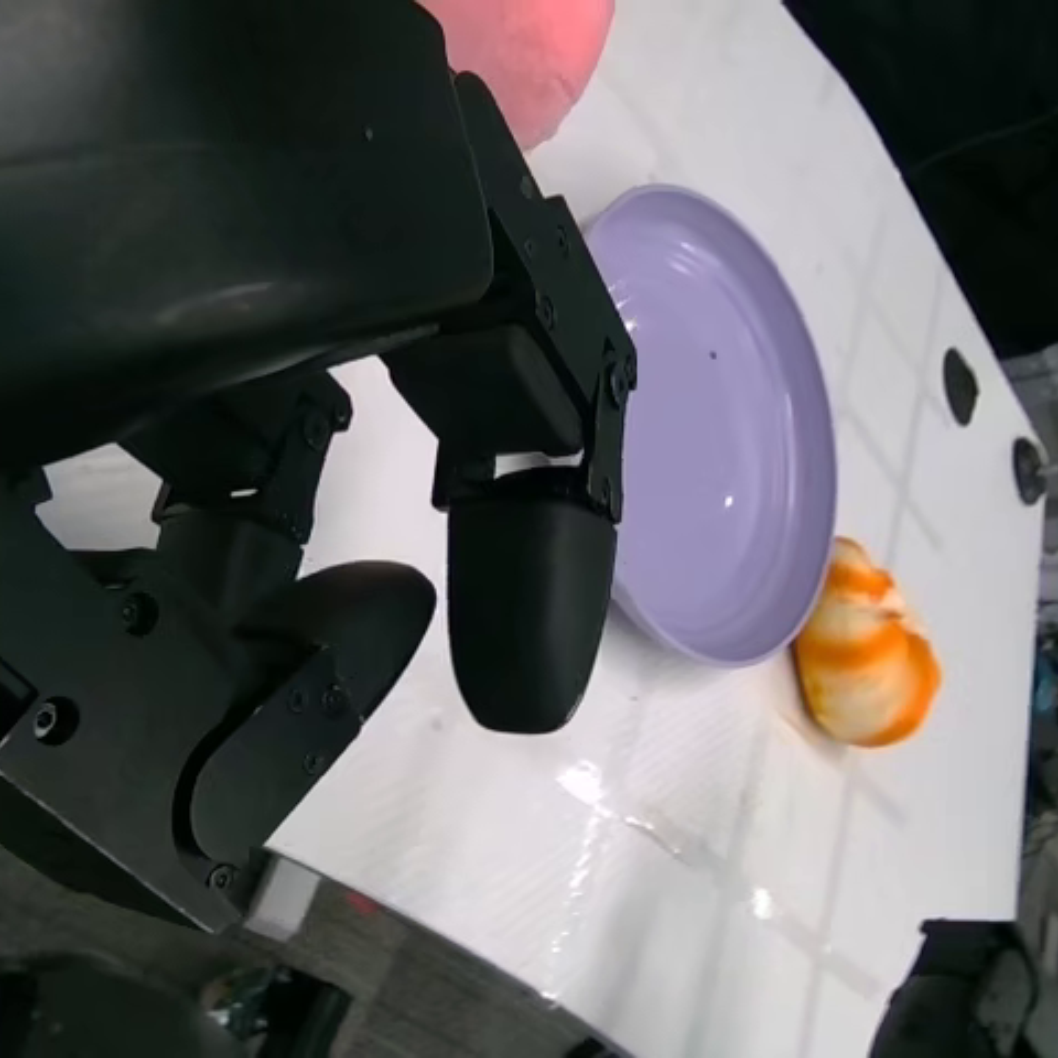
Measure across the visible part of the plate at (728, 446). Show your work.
Actual size ≈ 20.0 cm
Edges: (699, 198), (736, 666)
Apparent size = sqrt((736 - 699)^2 + (666 - 198)^2) = 469 px
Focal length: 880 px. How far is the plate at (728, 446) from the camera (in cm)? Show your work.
Distance = focal length * actual size / apparent size = 880 * 20.0 / 469 = 37.5 cm
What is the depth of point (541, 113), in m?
0.240
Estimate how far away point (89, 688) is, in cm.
8.1
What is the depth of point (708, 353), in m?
0.401
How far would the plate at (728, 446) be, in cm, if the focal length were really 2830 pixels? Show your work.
Distance = focal length * actual size / apparent size = 2830 * 20.0 / 469 = 120.7 cm
